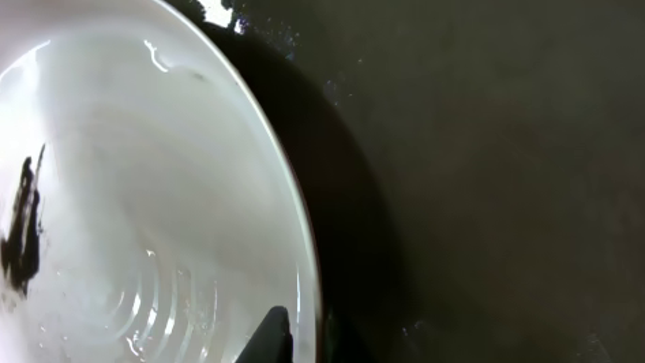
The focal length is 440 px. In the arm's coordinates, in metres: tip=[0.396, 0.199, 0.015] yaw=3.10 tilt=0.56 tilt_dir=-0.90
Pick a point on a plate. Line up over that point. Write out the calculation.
Plate: at (79, 194)
Going straight down, the gripper lands at: (325, 309)
Offset right in the image ≈ -0.085 m
Offset up in the image ≈ 0.024 m
Image right, in the arm's axes = (cos(yaw), sin(yaw)) = (cos(3.10), sin(3.10)) = (-0.999, 0.042)
Image up, in the arm's axes = (-sin(yaw), cos(yaw)) = (-0.042, -0.999)
Move = offset right × image right + offset up × image up = -0.085 × (-0.999, 0.042) + 0.024 × (-0.042, -0.999) = (0.084, -0.028) m
Goal = tip + move = (0.396, 0.199) + (0.084, -0.028) = (0.480, 0.171) m
Length of the move = √(0.084² + (-0.028)²) = 0.089 m
Lined up before moving (within 0.02 m)? 0.089 ≥ 0.02, so no
